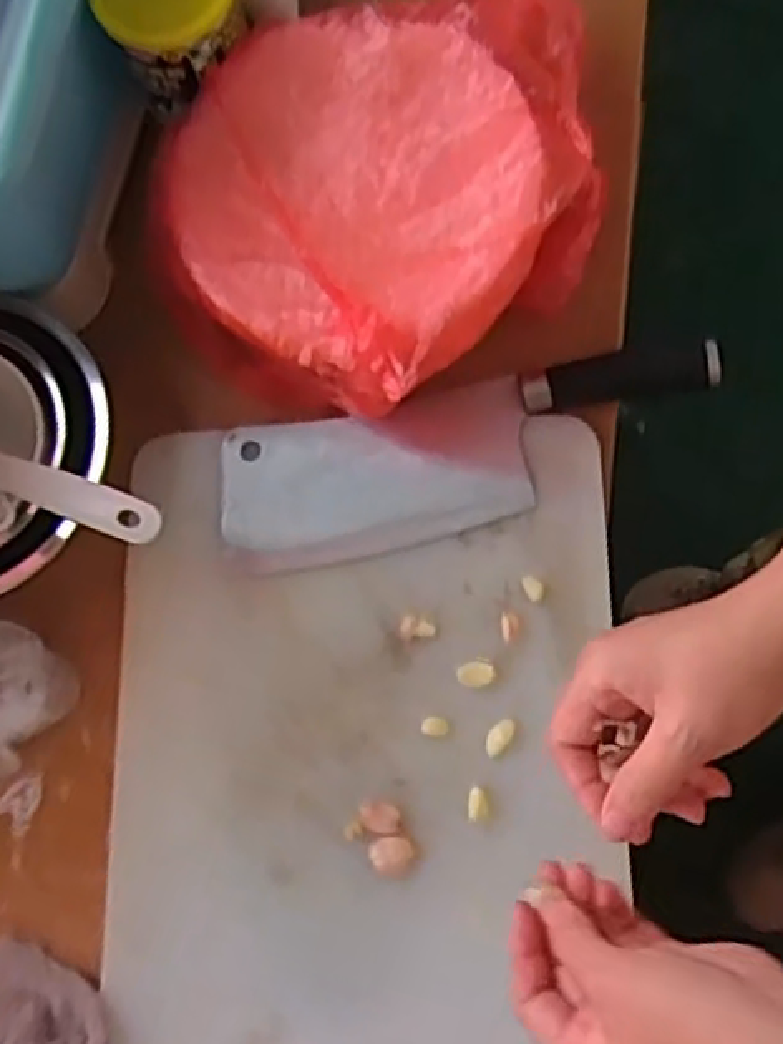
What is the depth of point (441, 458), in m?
0.598
